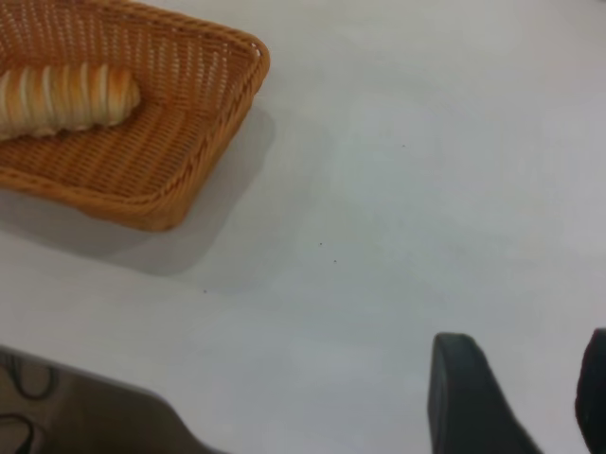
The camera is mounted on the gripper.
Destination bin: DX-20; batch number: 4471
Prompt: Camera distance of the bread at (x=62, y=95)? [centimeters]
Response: 48

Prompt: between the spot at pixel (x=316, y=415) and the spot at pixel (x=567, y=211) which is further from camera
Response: spot at pixel (x=567, y=211)

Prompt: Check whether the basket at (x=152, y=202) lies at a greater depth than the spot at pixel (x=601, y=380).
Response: Yes

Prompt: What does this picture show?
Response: It shows a mostly empty white table with a woven basket holding a bread-like item, seen from above with a dark gripper at the edge.

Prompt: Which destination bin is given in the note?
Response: The destination bin is DX-20.

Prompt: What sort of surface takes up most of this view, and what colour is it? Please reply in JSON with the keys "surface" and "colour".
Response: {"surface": "tabletop", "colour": "white"}

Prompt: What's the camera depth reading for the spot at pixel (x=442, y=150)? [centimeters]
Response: 53

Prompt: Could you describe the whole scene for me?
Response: A brown woven basket sits at the upper left of a pale tabletop, with a ridged, golden bread-like item inside it. Most of the tabletop is bare apart from a few tiny dark specks. Dark gripper fingers reach in at the lower right, and a brownish area with dark cable-like loops shows past the table's edge at the lower left.

